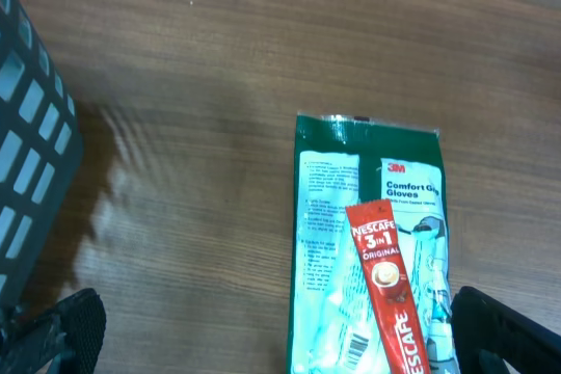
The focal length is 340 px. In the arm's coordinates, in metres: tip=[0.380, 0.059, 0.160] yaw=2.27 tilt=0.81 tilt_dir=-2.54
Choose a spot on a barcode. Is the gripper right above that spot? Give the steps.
Barcode: pixel (358, 341)
Going straight down, the gripper lands at: (257, 309)
Offset right in the image: about 0.066 m
Offset up in the image: about -0.019 m
Image right, in the arm's axes = (cos(yaw), sin(yaw)) = (cos(2.27), sin(2.27)) = (-0.644, 0.765)
Image up, in the arm's axes = (-sin(yaw), cos(yaw)) = (-0.765, -0.644)
Move = offset right * image right + offset up * image up = 0.066 * (-0.644, 0.765) + (-0.019) * (-0.765, -0.644) = (-0.028, 0.063) m
Target = tip + move = (0.380, 0.059) + (-0.028, 0.063) = (0.352, 0.122) m
Length of the move = sqrt((-0.028)^2 + 0.063^2) = 0.069 m
Lined up (within 0.02 m)? 0.069 >= 0.02, so no
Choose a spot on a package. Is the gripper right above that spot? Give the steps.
Package: pixel (366, 160)
Going straight down, the gripper lands at: (257, 309)
Offset right in the image: about 0.090 m
Offset up in the image: about 0.122 m
Image right, in the arm's axes = (cos(yaw), sin(yaw)) = (cos(2.27), sin(2.27)) = (-0.644, 0.765)
Image up, in the arm's axes = (-sin(yaw), cos(yaw)) = (-0.765, -0.644)
Move = offset right * image right + offset up * image up = 0.090 * (-0.644, 0.765) + 0.122 * (-0.765, -0.644) = (-0.151, -0.010) m
Target = tip + move = (0.380, 0.059) + (-0.151, -0.010) = (0.229, 0.049) m
Length of the move = sqrt((-0.151)^2 + (-0.010)^2) = 0.151 m
Lined up (within 0.02 m)? 0.151 >= 0.02, so no
